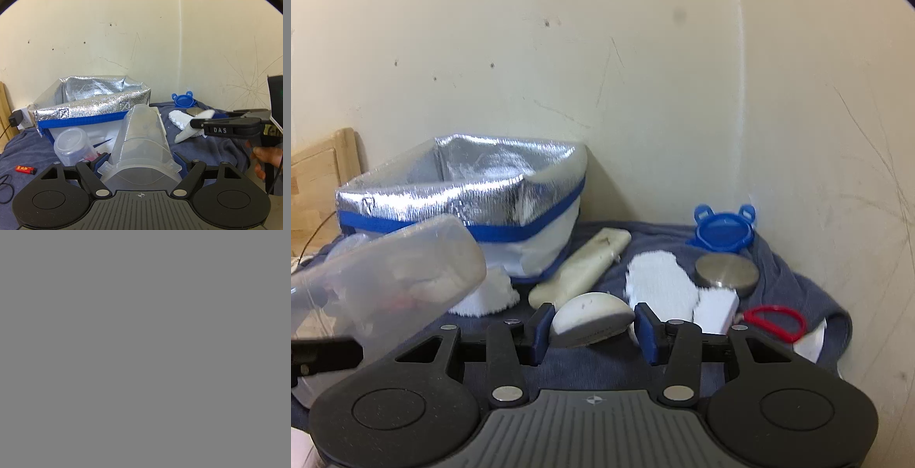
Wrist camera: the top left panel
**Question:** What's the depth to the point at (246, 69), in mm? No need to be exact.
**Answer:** 294

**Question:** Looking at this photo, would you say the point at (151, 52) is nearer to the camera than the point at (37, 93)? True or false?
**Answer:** false

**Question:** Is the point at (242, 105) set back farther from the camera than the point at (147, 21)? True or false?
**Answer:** false

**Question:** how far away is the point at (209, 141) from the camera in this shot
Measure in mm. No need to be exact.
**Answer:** 331

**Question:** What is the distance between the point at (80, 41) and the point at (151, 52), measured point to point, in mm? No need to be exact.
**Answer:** 296

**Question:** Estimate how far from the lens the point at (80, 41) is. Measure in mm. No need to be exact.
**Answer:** 383

